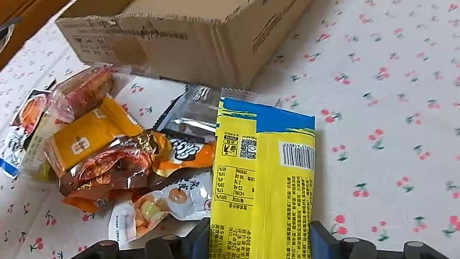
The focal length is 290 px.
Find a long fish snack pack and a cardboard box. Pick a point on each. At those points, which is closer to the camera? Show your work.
Long fish snack pack: at (259, 238), depth ≈ 13.3 cm
Cardboard box: at (203, 9), depth ≈ 31.1 cm
Depths: 13.3 < 31.1
Closer to the camera: long fish snack pack
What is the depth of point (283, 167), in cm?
15.2
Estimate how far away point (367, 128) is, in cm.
21.7
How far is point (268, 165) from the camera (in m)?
0.15
